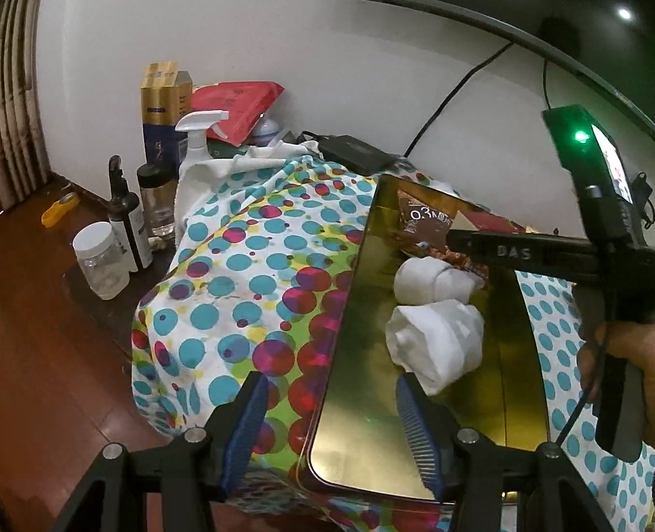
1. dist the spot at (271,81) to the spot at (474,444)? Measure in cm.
66.9 cm
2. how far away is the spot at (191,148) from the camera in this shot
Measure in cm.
41.4 cm
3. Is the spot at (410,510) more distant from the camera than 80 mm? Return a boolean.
true
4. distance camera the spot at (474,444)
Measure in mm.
64 mm
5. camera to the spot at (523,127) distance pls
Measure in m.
0.379 m
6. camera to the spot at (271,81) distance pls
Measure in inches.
21.1 in
